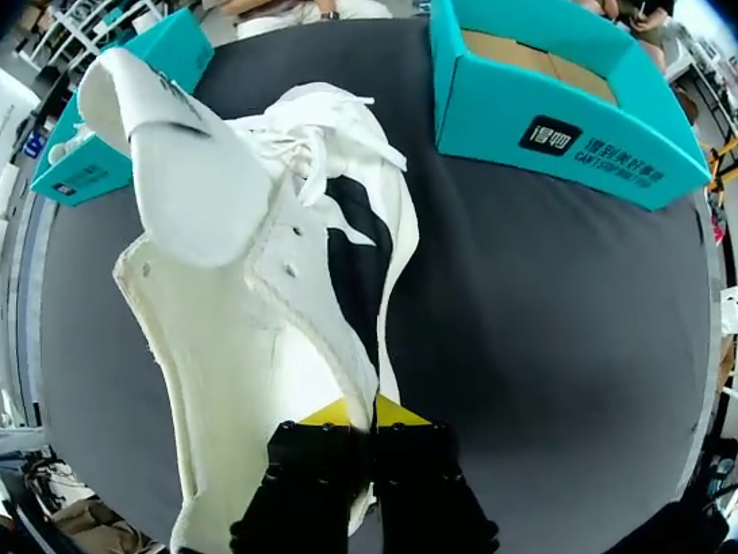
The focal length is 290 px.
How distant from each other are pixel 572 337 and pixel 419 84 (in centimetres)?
36.1

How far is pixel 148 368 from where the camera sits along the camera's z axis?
279 mm

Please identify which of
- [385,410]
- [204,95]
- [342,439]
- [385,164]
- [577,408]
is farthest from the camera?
[204,95]

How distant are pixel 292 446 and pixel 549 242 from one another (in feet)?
1.012

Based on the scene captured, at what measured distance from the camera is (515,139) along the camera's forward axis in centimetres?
23.7

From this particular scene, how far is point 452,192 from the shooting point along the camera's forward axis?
0.283m

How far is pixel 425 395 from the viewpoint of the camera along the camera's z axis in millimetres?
254

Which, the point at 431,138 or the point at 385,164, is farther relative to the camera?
the point at 431,138

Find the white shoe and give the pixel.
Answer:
(252, 257)

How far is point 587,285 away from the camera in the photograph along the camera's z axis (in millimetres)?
256

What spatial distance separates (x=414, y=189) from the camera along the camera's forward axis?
286mm

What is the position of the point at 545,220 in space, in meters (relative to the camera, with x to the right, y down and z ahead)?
(0.197, -0.065, 0.271)

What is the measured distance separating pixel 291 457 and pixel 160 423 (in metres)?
0.352

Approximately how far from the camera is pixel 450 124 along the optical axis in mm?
241

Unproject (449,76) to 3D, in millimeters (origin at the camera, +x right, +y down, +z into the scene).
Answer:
(68, -171, 191)

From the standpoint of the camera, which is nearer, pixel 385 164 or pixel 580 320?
pixel 385 164

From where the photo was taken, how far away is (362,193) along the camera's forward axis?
0.561ft

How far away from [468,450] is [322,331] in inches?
9.63
